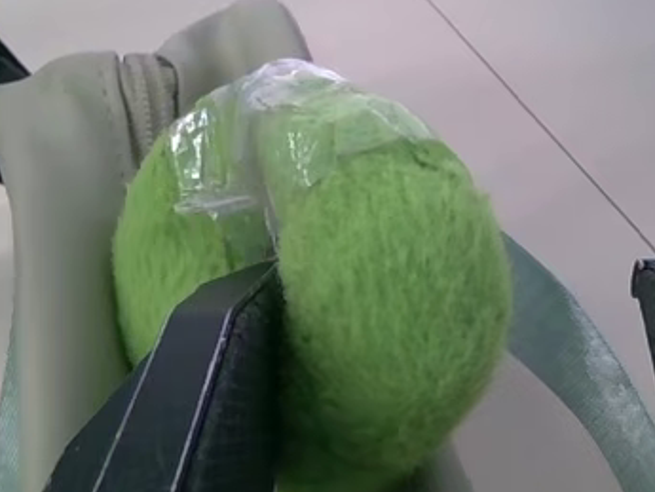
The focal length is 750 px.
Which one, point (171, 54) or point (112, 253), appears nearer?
point (112, 253)

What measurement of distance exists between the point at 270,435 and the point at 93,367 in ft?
0.13

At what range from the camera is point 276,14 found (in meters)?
0.17

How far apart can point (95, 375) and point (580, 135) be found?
0.961 feet

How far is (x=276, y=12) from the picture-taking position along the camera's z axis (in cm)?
17.0

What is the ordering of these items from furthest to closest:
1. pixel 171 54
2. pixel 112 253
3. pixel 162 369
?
1. pixel 171 54
2. pixel 112 253
3. pixel 162 369

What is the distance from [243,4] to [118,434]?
12.5 centimetres

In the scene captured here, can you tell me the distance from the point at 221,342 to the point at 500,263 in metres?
0.03

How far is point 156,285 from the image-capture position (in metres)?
0.11

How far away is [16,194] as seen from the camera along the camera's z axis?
5.23 inches

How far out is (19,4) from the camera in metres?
0.50

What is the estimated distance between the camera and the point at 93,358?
113 millimetres

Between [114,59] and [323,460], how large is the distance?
0.309 feet

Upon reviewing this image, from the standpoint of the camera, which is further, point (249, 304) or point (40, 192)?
point (40, 192)

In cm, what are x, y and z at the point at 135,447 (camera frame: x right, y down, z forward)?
(-1.6, 1.7, 6.4)

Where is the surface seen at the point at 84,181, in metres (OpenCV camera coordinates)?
(-0.042, -0.011, 0.133)

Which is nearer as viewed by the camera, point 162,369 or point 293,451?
point 162,369

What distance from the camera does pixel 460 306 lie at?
0.08 meters

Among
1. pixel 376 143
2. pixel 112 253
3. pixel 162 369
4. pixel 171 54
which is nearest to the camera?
pixel 162 369

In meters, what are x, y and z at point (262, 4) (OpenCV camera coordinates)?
(-0.014, -0.054, 0.170)

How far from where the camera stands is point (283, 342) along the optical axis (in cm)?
9.1

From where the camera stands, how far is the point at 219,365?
0.233ft
